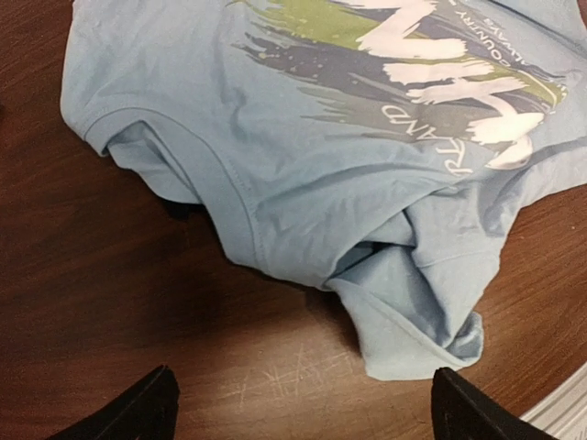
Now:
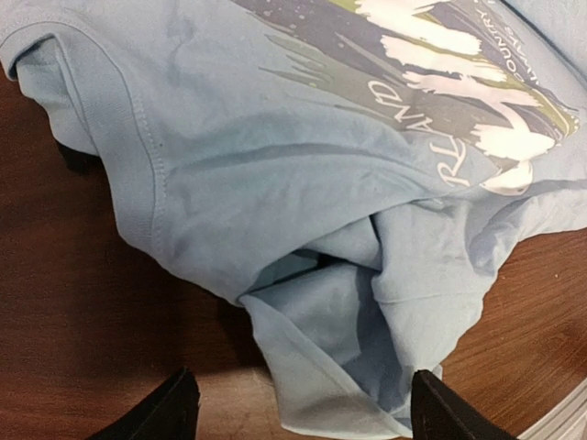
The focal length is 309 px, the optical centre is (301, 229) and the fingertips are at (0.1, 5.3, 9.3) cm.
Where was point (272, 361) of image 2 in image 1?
[358, 319]
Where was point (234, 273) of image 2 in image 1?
[322, 266]
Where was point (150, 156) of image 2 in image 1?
[242, 197]
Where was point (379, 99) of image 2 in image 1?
[392, 120]
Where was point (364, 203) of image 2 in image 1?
[397, 202]
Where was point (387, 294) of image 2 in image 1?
[423, 261]
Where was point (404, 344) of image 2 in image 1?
[441, 293]
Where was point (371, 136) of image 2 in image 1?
[392, 152]
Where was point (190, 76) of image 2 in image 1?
[255, 134]
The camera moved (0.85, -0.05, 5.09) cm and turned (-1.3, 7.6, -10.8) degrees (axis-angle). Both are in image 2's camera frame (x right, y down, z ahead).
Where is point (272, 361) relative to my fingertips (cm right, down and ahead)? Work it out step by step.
Match in image 1: (358, 319)
Lens distortion: small
Without the rotation = (358, 319) rotated by (1.3, -7.6, 10.8) degrees = (300, 316)
Disparity in y = 316 − 361 = -45 px
Pixels from centre = 316 − 229 = 87 px
Depth = (focal length × move down − pixels from centre × move ahead) ÷ disparity = (309 × (-0.05) − 87 × 5.09) ÷ (-45) = (-15.45 − 442.83) ÷ (-45) = -458.28 ÷ (-45) = 10.2 cm
Right of the camera ≈ -1.0 cm
Down from the camera ≈ 4.7 cm
From the fingertips = (right, down, depth) − fingertips = (-1.0, 4.7, 10.2) − (0.1, 5.3, 9.3) = (-1.1, -0.6, 0.9) cm
Is that point where the fingertips would close? maybe
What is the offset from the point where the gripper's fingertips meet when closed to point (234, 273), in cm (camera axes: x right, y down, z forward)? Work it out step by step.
Match in image 1: (322, 266)
Lens distortion: small
Without the rotation = (322, 266) rotated by (1.3, -7.6, 10.8) degrees = (275, 258)
Disparity in x = 275 − 234 = 41 px
Pixels from centre = 275 − 301 = -26 px
Depth = (focal length × move right − pixels from centre × move ahead) ÷ disparity = (309 × 0.85 − (-26) × 5.09) ÷ 41 = (262.65 − (-132.34)) ÷ 41 = 394.99 ÷ 41 = 9.6 cm
Right of the camera = (x − centre x) × depth ÷ focal length = (234 − 301) × 9.6 ÷ 309 = -2.1 cm
Down from the camera = (y − centre y) × depth ÷ focal length = (273 − 229) × 9.6 ÷ 309 = 1.4 cm
From the fingertips = (right, down, depth) − fingertips = (-2.1, 1.4, 9.6) − (0.1, 5.3, 9.3) = (-2.2, -3.9, 0.3) cm
Is that point where the fingertips would close? no
